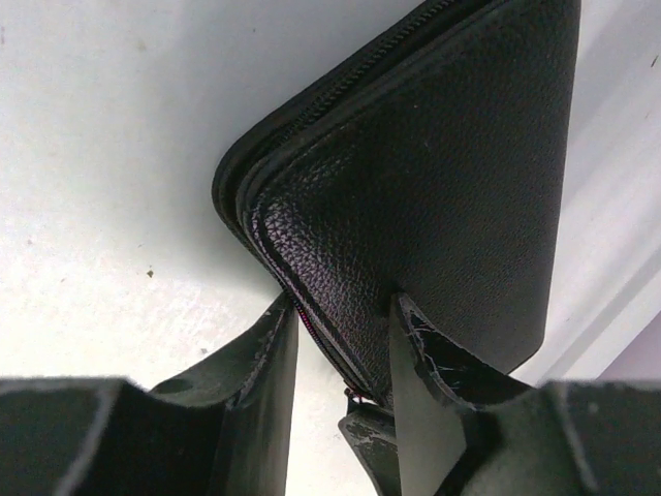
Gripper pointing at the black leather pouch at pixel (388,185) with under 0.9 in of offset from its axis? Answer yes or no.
no
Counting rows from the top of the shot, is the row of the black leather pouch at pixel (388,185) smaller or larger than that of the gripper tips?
smaller
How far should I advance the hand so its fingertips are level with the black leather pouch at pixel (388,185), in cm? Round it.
1 cm
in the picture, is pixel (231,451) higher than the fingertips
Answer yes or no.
no
